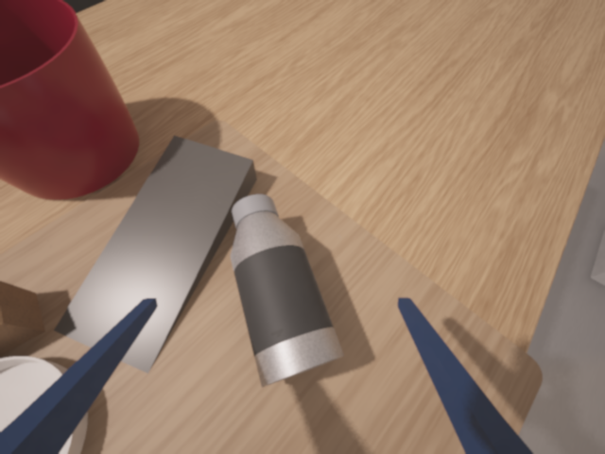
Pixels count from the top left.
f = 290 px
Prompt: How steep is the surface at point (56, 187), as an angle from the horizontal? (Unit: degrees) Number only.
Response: 83

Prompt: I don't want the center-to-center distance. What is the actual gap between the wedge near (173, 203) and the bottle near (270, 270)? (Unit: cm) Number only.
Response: 0.7

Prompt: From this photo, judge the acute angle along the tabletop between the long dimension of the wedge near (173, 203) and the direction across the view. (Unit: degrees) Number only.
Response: 70

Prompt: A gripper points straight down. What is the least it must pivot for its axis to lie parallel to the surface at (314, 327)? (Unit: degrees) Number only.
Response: 62

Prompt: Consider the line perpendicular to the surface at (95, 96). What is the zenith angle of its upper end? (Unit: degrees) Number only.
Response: 87

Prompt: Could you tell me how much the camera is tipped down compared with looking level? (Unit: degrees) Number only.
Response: 62

